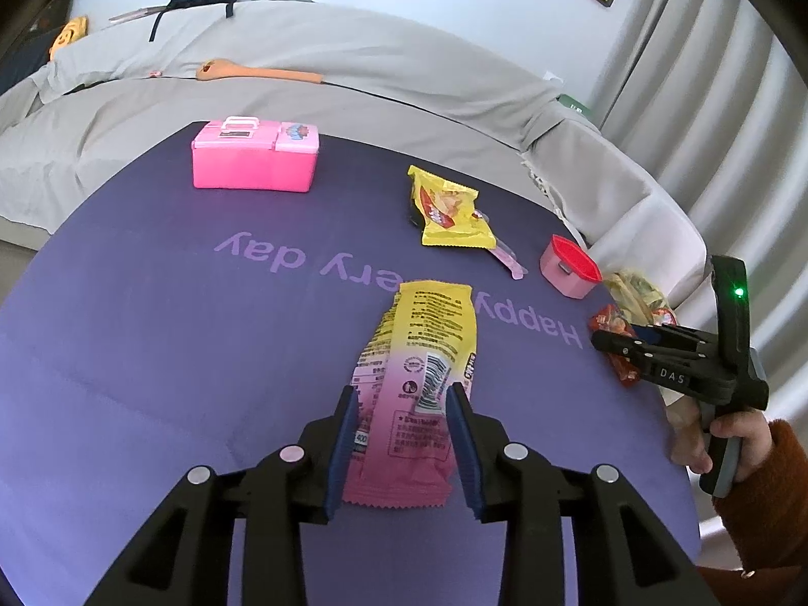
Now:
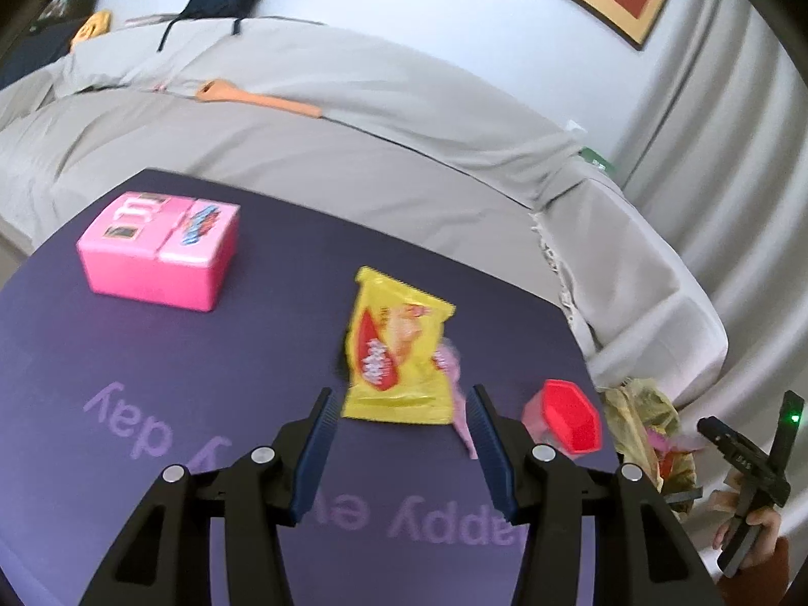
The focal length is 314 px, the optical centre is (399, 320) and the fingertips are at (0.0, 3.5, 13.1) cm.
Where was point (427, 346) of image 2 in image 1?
[468, 208]
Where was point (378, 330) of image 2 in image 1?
[432, 200]
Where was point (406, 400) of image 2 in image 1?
[463, 233]
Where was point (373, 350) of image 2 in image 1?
[432, 209]
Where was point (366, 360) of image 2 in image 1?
[430, 213]
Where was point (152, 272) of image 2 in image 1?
[266, 161]
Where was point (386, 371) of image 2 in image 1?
[443, 221]
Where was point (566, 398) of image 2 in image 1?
[571, 250]
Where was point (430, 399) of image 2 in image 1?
[478, 232]
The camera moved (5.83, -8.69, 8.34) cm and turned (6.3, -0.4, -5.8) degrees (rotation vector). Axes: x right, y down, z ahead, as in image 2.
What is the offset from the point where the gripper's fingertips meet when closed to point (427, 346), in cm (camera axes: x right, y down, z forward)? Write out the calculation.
In image 1: (468, 208)
Lens distortion: too large to triangulate
Estimated depth ≈ 21.0 cm
Right of the camera = (x - centre x) × depth / focal length = (427 - 399) × 21.0 / 314 = 1.9 cm
Down from the camera = (y - centre y) × depth / focal length = (346 - 320) × 21.0 / 314 = 1.7 cm
Offset = (right, down, depth) - fingertips = (1.9, 1.7, 21.0) - (0.0, 3.5, 13.1) = (1.9, -1.8, 7.9) cm
Between the fingers? no
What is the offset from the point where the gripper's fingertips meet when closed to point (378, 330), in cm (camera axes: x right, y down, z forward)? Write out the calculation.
In image 1: (432, 200)
Lens distortion: too large to triangulate
Estimated depth ≈ 21.5 cm
Right of the camera = (x - centre x) × depth / focal length = (378 - 399) × 21.5 / 314 = -1.4 cm
Down from the camera = (y - centre y) × depth / focal length = (330 - 320) × 21.5 / 314 = 0.7 cm
Offset = (right, down, depth) - fingertips = (-1.4, 0.7, 21.5) - (0.0, 3.5, 13.1) = (-1.4, -2.8, 8.4) cm
Between the fingers? no
